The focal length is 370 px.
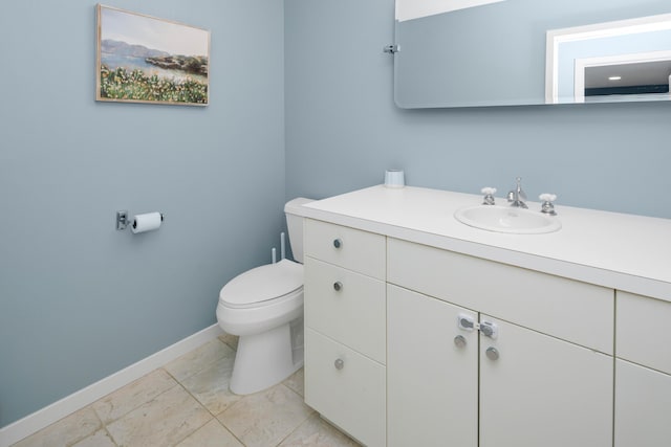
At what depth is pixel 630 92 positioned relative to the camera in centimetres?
124

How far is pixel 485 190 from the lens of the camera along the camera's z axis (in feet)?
4.92

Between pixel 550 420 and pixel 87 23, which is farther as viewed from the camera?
pixel 87 23

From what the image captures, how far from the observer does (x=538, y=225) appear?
1312 mm

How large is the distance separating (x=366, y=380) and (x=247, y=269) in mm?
1229

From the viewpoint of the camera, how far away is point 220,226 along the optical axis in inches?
86.4

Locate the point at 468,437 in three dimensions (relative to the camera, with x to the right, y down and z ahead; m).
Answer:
(0.40, 0.64, 1.12)

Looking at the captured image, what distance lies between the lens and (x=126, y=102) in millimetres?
1690

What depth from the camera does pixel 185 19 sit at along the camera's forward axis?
187 centimetres

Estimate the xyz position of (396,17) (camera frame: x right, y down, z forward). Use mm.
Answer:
(292, -983, 1780)

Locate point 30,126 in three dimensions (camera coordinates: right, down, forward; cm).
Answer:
(-118, -38, 144)

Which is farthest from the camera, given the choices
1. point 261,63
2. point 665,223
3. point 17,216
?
point 261,63

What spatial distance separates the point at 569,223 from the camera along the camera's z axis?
4.02 feet

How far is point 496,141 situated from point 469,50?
0.40m

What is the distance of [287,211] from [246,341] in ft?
2.39

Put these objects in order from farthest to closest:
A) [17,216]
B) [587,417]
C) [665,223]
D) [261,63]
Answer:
[261,63] → [17,216] → [665,223] → [587,417]

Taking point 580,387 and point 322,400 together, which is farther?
point 322,400

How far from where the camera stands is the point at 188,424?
1.61m

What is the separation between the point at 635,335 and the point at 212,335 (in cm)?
204

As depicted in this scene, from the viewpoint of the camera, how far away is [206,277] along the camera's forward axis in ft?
7.10

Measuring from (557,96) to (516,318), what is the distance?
0.89m

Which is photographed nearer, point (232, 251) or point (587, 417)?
point (587, 417)

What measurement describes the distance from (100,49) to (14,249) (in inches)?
34.6
